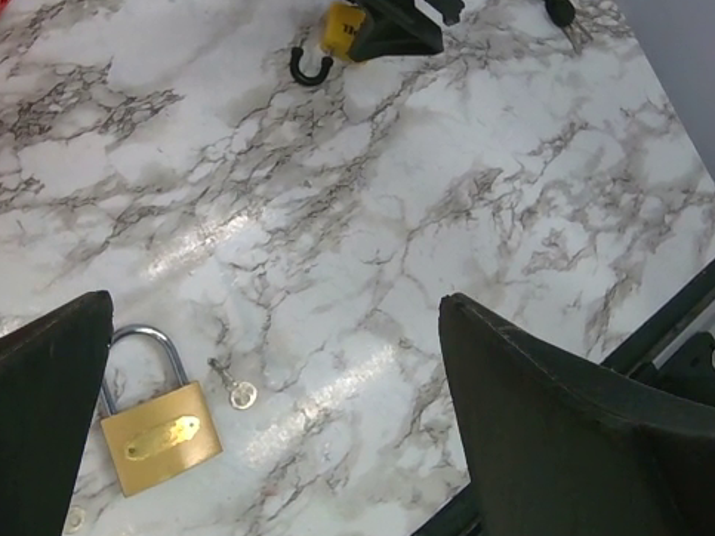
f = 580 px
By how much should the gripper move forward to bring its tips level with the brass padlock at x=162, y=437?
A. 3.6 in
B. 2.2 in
B
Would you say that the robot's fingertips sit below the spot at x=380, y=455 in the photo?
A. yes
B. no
B
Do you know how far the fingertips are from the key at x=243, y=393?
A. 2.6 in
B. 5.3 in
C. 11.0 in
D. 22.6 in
C
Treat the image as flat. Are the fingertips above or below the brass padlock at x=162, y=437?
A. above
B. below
A
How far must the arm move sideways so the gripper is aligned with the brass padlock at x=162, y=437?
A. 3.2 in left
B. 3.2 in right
A
